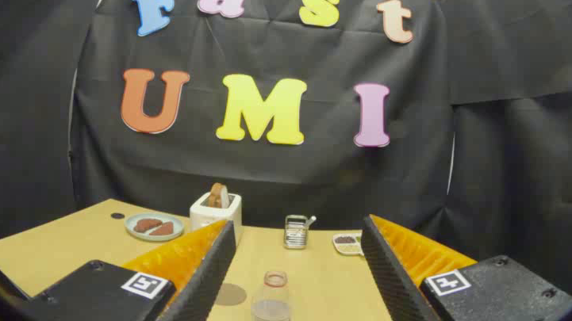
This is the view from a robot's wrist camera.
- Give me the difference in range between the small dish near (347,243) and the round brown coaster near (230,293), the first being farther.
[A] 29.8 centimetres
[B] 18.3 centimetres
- [A]
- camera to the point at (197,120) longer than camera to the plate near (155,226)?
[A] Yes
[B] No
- [A]
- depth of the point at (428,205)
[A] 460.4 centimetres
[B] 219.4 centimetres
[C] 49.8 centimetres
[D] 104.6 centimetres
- [D]
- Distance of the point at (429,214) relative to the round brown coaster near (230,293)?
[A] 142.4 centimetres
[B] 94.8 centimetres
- [B]
